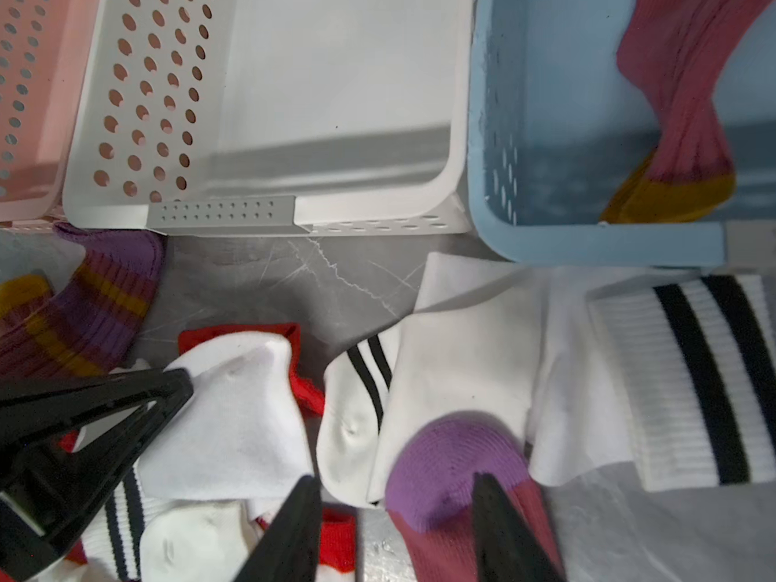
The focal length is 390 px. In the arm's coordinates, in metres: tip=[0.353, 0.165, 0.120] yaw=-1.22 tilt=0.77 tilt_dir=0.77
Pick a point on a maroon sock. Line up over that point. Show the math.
Maroon sock: at (449, 458)
Where the gripper would land: (459, 440)
Error right in the image ≈ -0.004 m
Error up in the image ≈ -0.008 m
Image right, in the arm's axes = (cos(yaw), sin(yaw)) = (cos(-1.22), sin(-1.22)) = (0.344, -0.939)
Image up, in the arm's axes = (-sin(yaw), cos(yaw)) = (0.939, 0.344)
Move = error right × image right + error up × image up = -0.004 × (0.344, -0.939) + (-0.008) × (0.939, 0.344) = (-0.009, 0.001) m
Target = tip + move = (0.353, 0.165) + (-0.009, 0.001) = (0.344, 0.166) m
Distance to move = √((-0.009)² + 0.001²) = 0.009 m
Already lined up (within 0.02 m)? 0.009 < 0.02, so yes
